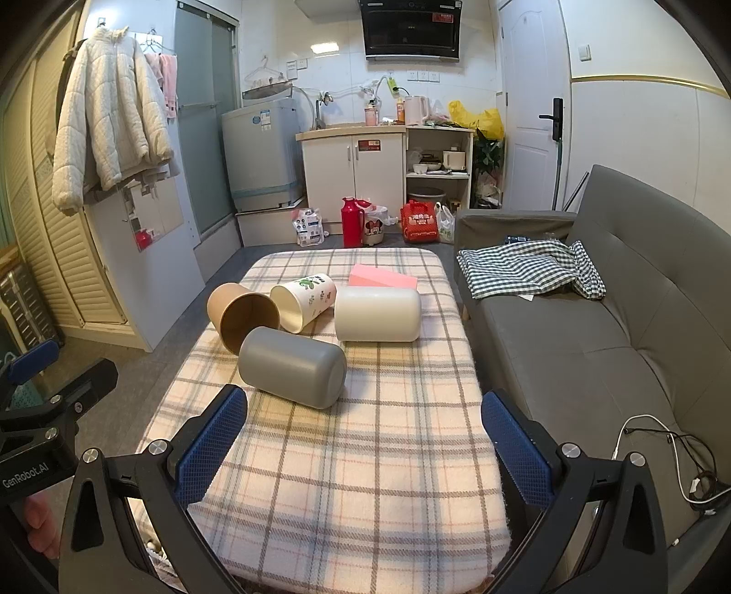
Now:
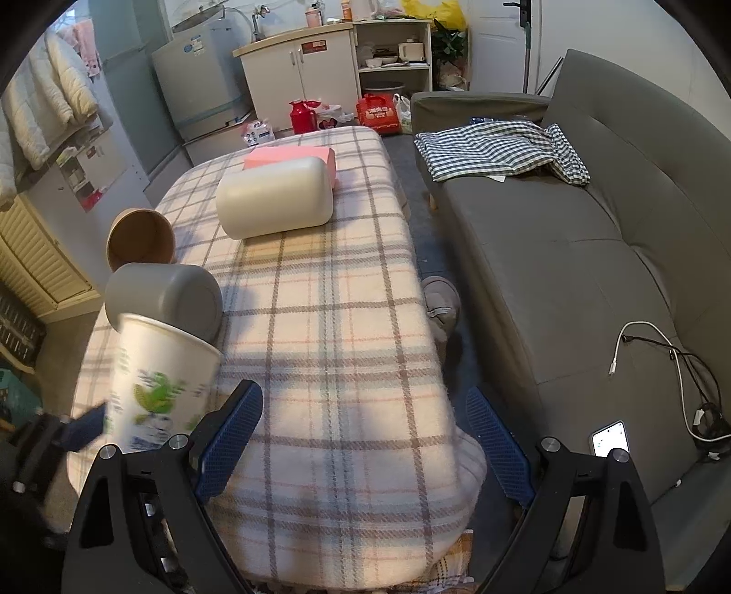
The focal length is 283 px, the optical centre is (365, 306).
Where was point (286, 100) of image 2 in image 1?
[340, 196]
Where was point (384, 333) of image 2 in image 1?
[460, 424]
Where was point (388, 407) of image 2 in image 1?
[464, 471]
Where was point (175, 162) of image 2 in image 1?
[226, 230]
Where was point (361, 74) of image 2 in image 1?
[408, 179]
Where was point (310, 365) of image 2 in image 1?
[410, 443]
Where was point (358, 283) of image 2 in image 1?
[441, 389]
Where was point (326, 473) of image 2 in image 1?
[422, 514]
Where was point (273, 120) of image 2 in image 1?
[323, 212]
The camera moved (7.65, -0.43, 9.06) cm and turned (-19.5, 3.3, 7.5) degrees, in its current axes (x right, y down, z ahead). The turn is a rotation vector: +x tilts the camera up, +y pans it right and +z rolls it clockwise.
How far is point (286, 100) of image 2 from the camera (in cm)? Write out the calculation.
Same point in image 1: (340, 196)
Lens distortion: too large to triangulate
Depth ~ 141.0 cm
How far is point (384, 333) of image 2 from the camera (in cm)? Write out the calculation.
Same point in image 1: (460, 424)
Lens distortion: too large to triangulate
Depth ~ 19.6 cm
